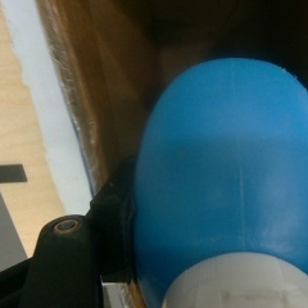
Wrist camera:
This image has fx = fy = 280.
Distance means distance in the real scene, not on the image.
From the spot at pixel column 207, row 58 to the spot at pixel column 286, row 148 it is 19 centimetres.
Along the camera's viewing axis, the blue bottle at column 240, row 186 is 6 centimetres out.
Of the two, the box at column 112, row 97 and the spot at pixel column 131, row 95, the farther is the spot at pixel column 131, row 95.
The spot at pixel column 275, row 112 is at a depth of 7 centimetres.
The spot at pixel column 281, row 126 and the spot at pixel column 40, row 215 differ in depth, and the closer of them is the spot at pixel column 281, row 126.
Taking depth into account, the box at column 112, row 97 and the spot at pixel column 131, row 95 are 3 centimetres apart.
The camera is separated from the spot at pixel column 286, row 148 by 7 centimetres.
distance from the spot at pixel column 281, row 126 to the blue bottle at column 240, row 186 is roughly 2 centimetres
